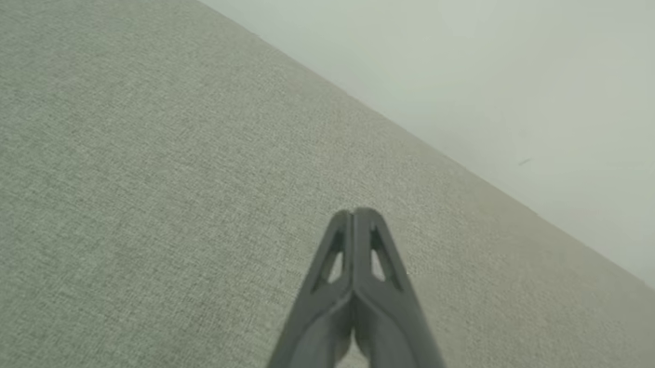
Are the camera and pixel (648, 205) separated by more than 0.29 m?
Yep
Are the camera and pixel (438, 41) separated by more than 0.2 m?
Yep
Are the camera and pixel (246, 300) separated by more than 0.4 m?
Nope
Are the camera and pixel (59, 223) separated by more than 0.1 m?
Yep
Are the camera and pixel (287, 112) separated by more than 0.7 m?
Nope
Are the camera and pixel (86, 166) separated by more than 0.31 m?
Nope
